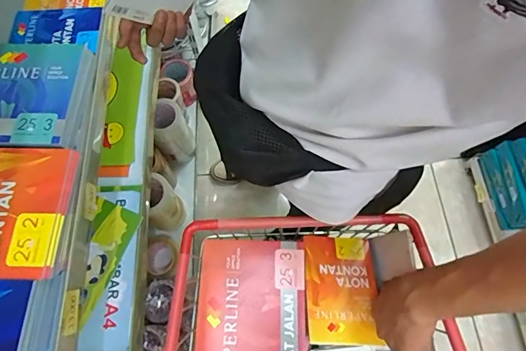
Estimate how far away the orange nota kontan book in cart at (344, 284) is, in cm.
59.7
